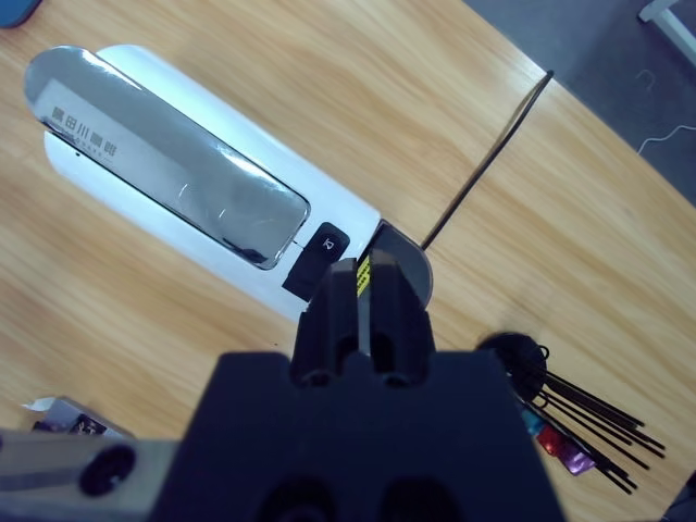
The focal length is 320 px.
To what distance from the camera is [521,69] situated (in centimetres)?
41.8

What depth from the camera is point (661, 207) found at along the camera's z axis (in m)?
0.455

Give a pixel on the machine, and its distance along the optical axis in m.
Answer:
[164, 163], 0.180 m

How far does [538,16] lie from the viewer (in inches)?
45.83

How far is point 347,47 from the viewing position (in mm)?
396

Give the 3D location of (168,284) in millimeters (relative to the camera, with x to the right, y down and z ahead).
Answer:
(-232, 10, 395)

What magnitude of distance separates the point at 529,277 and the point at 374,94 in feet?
1.041

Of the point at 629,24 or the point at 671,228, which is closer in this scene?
the point at 671,228

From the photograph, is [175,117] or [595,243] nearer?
[175,117]

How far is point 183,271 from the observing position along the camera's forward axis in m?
0.396

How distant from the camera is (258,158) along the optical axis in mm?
191

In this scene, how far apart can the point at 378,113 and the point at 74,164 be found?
12.79 inches

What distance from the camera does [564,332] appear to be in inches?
18.00

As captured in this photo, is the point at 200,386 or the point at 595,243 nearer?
the point at 200,386

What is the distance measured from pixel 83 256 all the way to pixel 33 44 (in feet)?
0.846

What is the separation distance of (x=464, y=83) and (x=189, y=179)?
38.0 cm

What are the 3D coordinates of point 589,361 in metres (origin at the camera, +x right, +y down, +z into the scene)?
(0.337, 0.124, 0.465)

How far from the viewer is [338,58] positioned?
0.396 meters
